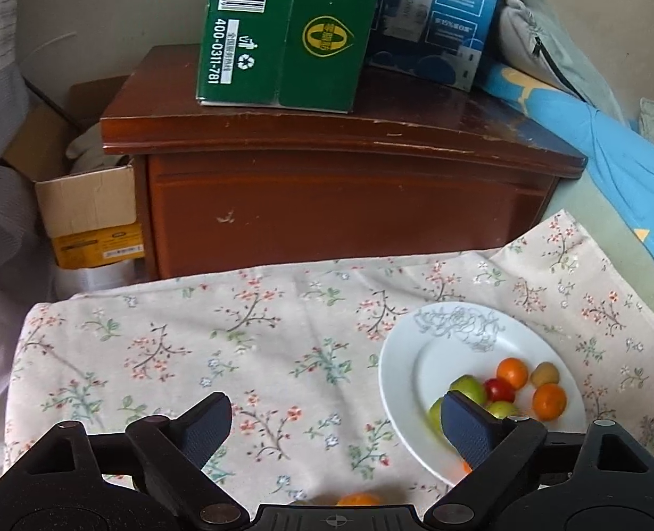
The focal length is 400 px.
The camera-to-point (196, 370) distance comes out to 288 mm.
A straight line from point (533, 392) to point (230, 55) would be 368 mm long.
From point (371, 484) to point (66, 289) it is 445 mm.
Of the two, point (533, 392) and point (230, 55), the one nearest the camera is point (230, 55).
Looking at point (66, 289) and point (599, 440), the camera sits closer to point (599, 440).
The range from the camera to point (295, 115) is 268 mm.
